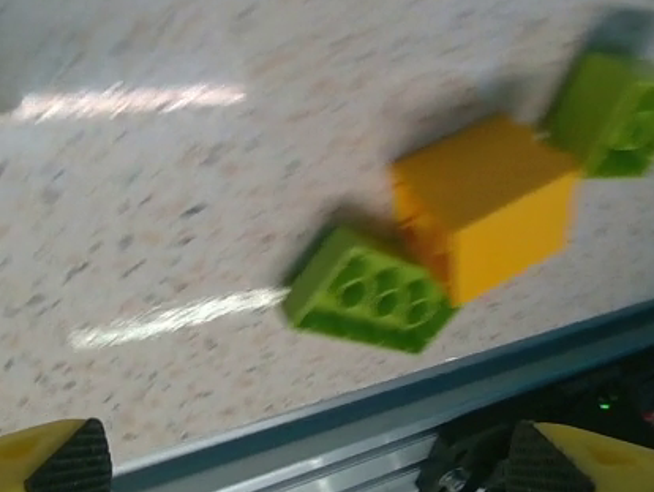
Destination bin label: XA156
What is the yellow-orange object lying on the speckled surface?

a toy building brick

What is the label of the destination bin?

XA156

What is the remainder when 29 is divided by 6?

5

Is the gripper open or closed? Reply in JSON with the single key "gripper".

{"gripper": "open"}

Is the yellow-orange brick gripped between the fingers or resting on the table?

resting on the table

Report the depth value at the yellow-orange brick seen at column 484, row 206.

approx. 15.7 centimetres

